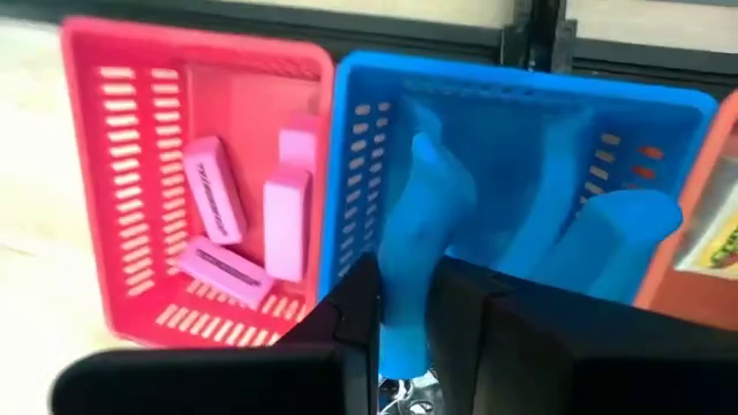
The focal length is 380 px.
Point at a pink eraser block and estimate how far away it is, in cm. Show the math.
Pixel: (224, 270)
Endpoints: (185, 249), (266, 293)
Size in pixels = sqrt((266 - 185)^2 + (293 - 249)^2) = 92 px
Real size: about 5.5 cm
Depth = focal length * real size / size in pixels = 380 * 5.5 / 92 = 22.7 cm
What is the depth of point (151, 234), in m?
0.202
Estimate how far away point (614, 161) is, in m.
0.147
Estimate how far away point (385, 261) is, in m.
0.095
